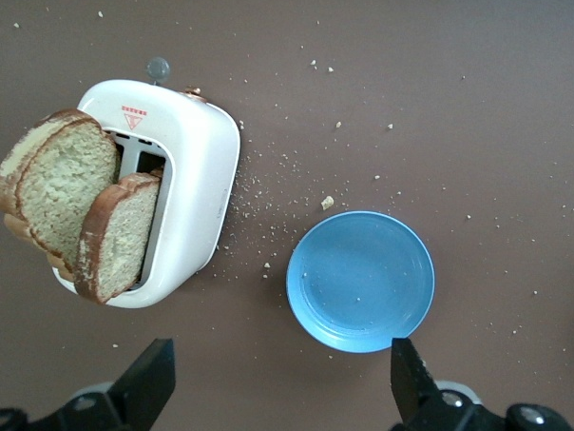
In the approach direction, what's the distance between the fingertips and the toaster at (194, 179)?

~7.6in.

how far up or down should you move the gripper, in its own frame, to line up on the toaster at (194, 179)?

Up: 2.8in.

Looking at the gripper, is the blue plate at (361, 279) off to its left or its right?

Right.

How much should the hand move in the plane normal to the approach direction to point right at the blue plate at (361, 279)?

Right: 3.3in / down: 2.6in.

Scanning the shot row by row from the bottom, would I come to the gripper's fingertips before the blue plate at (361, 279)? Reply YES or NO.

YES.

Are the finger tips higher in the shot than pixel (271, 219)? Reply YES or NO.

NO.

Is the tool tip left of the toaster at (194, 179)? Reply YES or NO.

NO.

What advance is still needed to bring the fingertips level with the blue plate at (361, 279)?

~13.3in.

